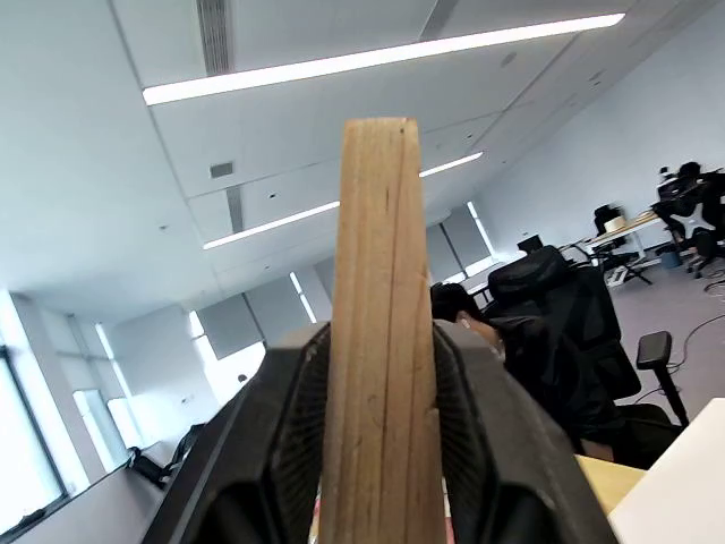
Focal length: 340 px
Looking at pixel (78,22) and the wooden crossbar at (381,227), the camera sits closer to the wooden crossbar at (381,227).
